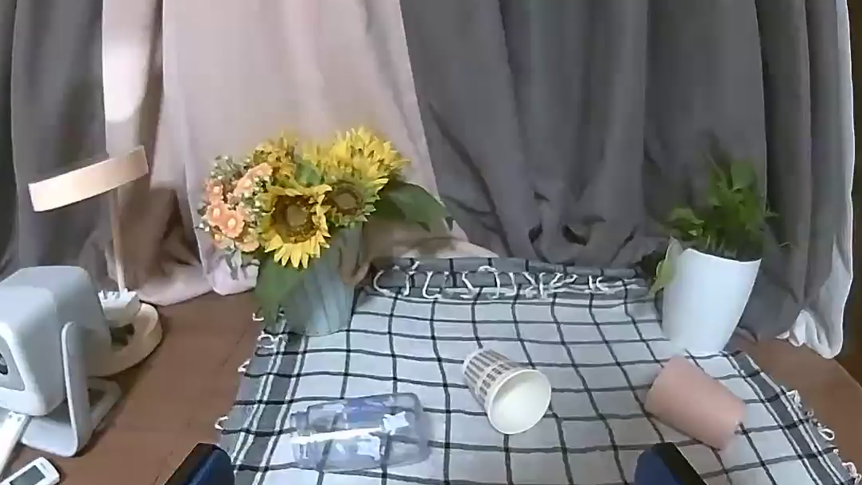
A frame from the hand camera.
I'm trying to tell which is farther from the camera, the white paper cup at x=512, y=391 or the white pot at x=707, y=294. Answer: The white pot
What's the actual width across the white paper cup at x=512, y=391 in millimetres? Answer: 66 millimeters
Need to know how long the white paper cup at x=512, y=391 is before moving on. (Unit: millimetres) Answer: 97 millimeters
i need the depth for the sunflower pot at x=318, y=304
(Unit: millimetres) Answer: 644 millimeters
